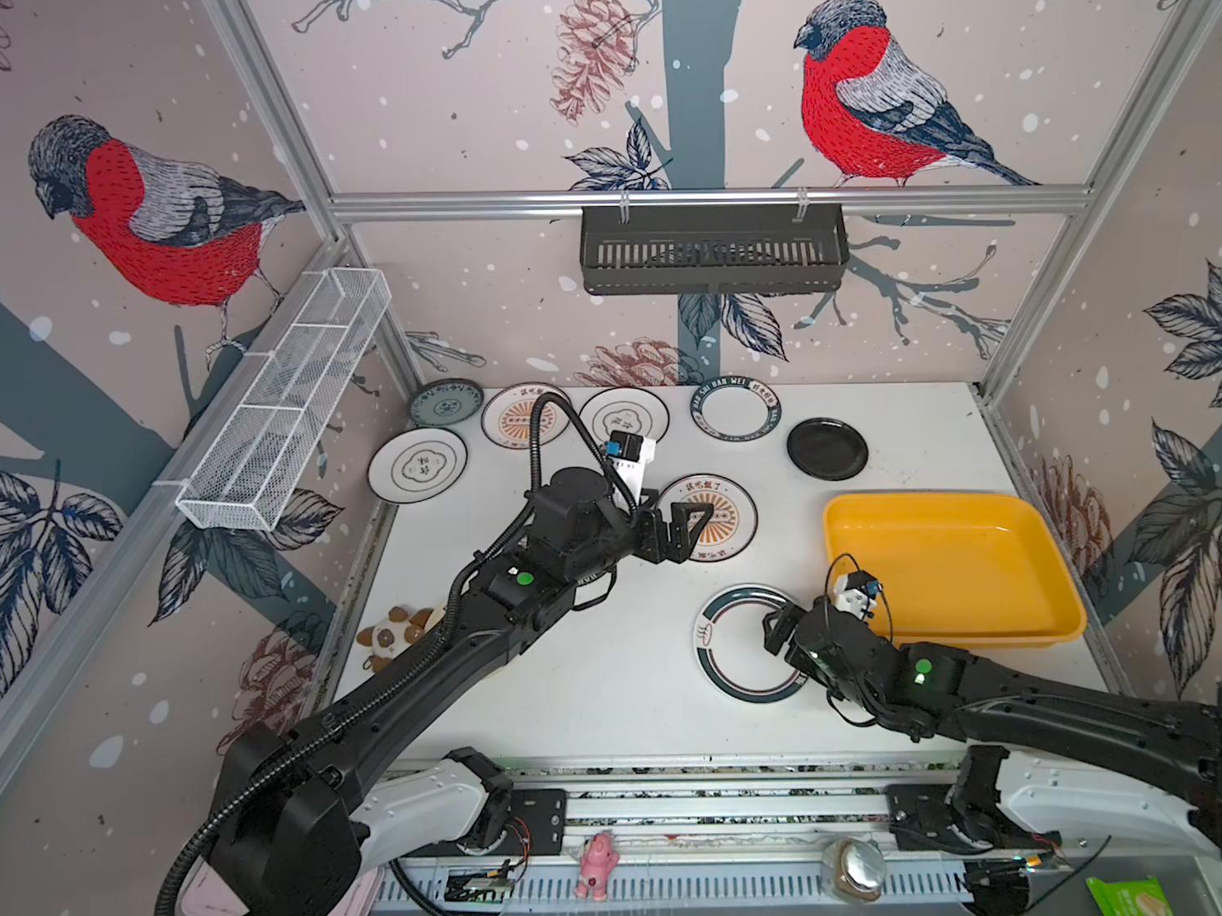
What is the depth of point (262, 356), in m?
0.777
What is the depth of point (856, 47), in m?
0.809
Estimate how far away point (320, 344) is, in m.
0.873
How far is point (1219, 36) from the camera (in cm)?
74.1
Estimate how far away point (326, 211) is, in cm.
92.7
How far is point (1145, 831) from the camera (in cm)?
50.9
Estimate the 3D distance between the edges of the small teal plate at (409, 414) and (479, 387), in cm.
14.6
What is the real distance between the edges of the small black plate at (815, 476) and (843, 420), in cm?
12.5
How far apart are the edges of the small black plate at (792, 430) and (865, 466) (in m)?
0.149
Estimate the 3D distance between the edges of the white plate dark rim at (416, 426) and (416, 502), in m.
0.162
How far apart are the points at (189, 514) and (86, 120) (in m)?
0.400
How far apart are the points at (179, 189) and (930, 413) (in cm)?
121.1
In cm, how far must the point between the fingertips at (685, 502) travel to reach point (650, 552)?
10.7
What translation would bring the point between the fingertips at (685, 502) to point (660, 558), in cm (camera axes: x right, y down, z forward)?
-2.9, 5.4, -9.5
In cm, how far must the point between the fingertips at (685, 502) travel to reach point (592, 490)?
19.9
